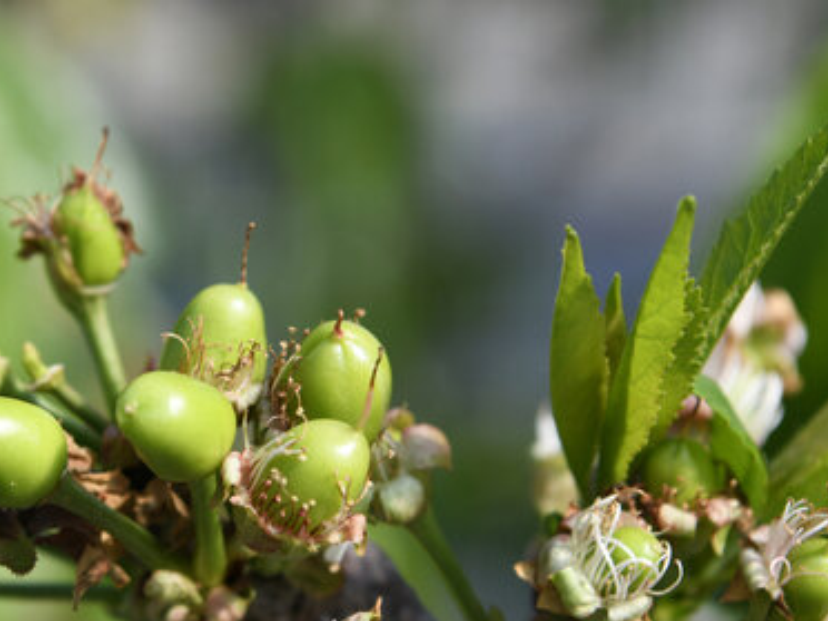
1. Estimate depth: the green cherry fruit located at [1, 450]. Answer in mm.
117
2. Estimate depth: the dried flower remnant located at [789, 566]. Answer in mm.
128
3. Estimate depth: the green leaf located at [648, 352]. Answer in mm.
129
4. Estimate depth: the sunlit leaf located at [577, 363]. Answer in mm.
132
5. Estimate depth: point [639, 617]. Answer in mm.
130
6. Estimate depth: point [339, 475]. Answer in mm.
123
